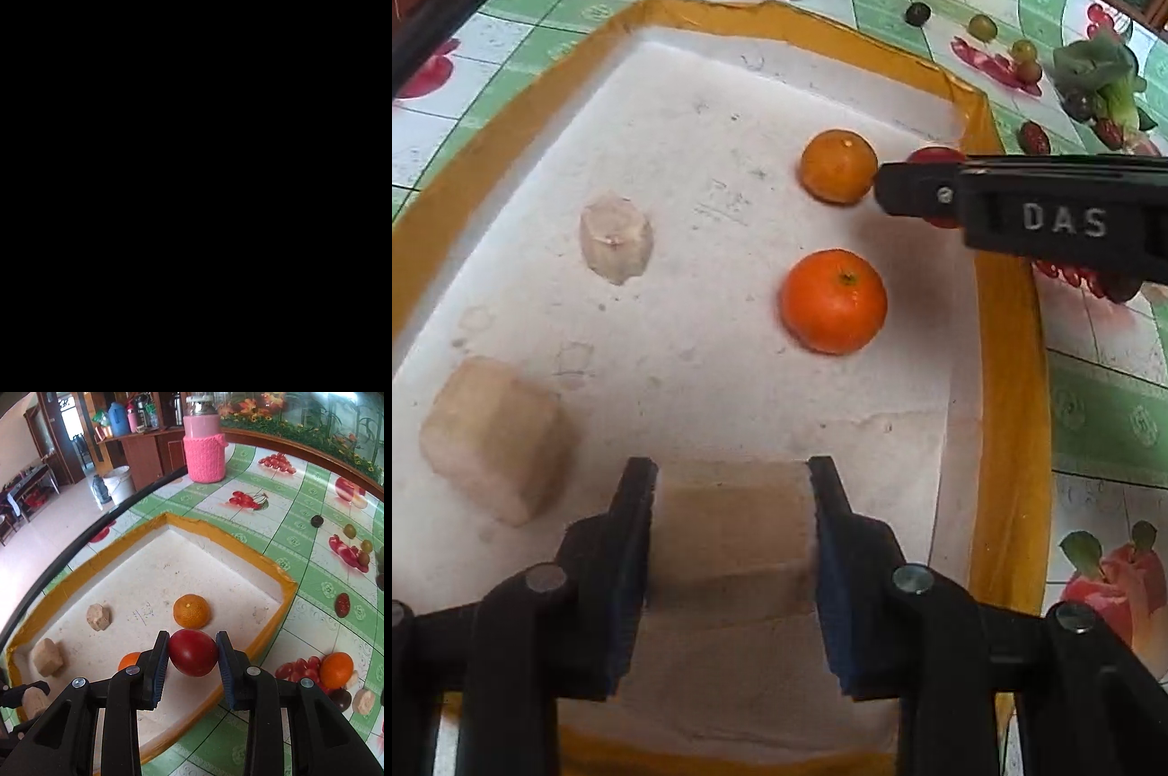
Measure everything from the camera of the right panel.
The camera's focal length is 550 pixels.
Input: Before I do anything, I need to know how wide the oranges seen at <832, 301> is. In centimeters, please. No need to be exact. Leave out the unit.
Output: 4
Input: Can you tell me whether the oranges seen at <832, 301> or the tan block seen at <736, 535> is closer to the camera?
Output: tan block
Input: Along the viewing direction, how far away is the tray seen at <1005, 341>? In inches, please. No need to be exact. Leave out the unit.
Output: 7
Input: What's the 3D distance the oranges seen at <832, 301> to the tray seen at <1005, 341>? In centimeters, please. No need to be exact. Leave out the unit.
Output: 6
